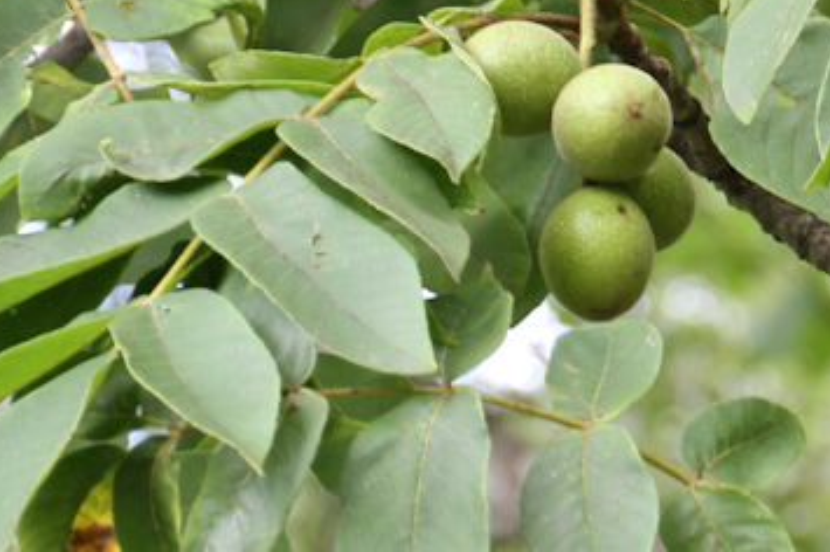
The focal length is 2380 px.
length estimate for the sunlit leaf at 141,143: 10.0 cm
lens-to-unripe walnut husk at 597,253 distance: 86.0 cm
width across the unripe walnut husk at 597,253: 4.2 cm
camera-to-sunlit leaf at 141,143 distance: 79.7 cm
est. length of the cluster of walnut fruit at 604,160: 10.5 cm
